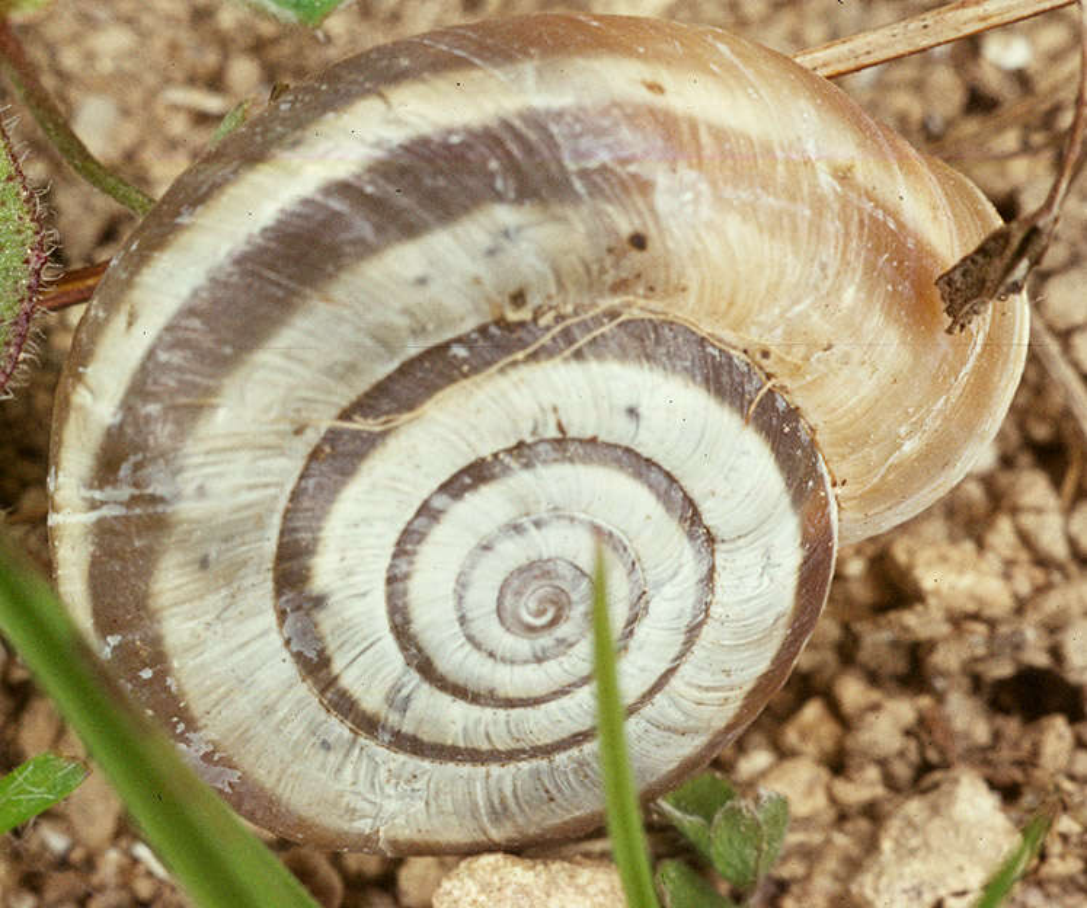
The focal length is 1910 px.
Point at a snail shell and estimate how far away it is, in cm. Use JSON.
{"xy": [510, 416], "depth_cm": 3.3}
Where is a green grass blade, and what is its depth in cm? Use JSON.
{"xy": [1019, 856], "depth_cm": 3.3}
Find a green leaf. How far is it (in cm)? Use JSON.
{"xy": [748, 837], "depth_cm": 3.9}
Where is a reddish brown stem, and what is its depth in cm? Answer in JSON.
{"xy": [72, 287], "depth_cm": 3.9}
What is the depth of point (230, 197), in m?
0.033
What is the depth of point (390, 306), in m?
0.032
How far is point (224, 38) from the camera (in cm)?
4.8
